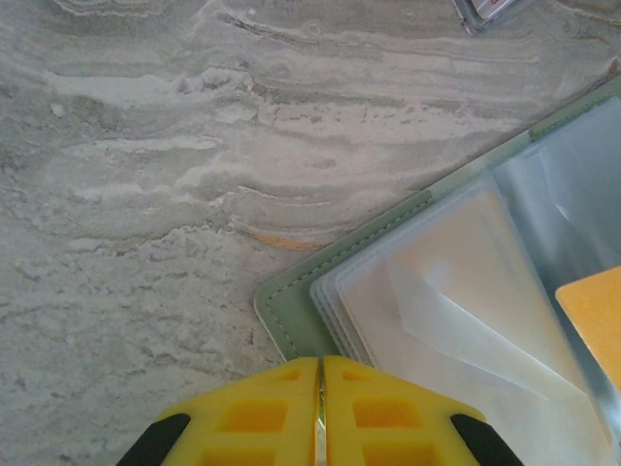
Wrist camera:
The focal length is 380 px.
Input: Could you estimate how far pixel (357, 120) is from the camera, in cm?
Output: 10.7 centimeters, roughly.
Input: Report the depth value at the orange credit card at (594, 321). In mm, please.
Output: 104 millimeters from the camera.
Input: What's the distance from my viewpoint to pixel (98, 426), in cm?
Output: Estimated at 8.1 centimeters.
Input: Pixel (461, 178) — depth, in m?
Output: Around 0.116 meters.
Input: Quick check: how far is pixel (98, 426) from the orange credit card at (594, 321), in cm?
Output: Around 12.7 centimeters, point to point.
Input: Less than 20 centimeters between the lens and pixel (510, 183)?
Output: yep
